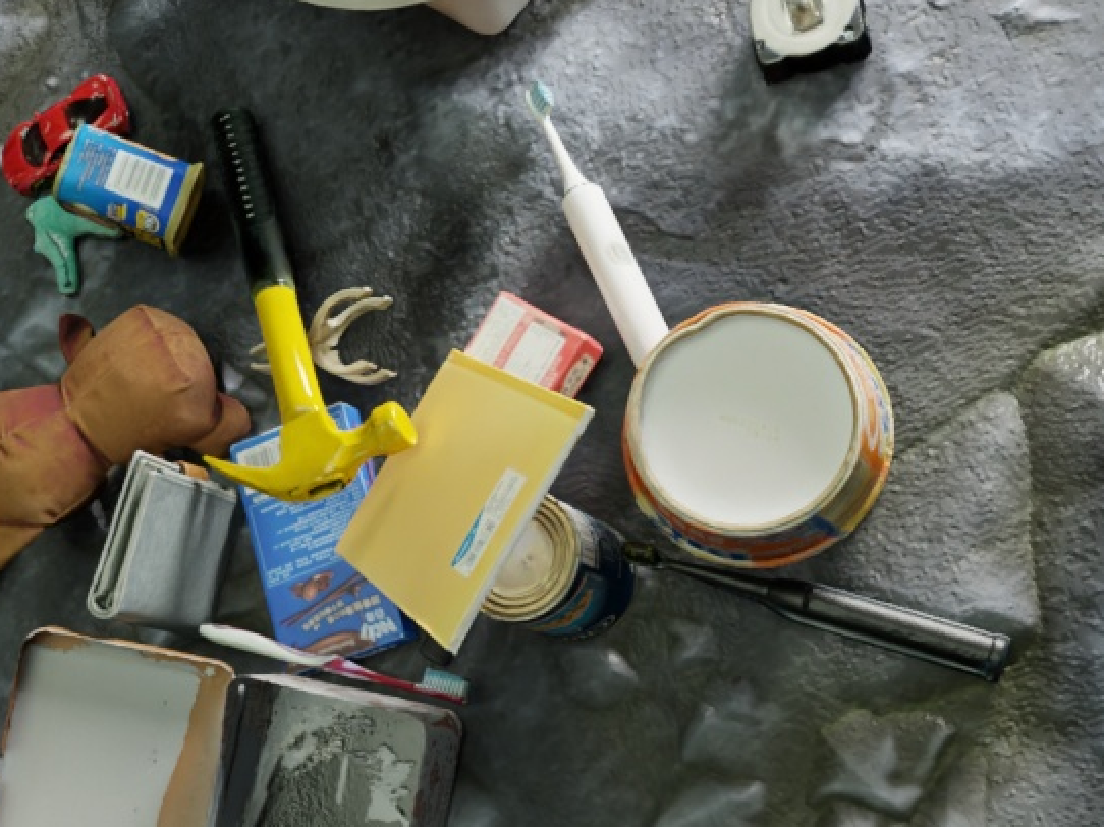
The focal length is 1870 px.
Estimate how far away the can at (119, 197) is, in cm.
121.7
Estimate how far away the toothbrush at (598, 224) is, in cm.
112.3
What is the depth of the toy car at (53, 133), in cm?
131.0
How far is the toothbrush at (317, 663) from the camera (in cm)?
113.6
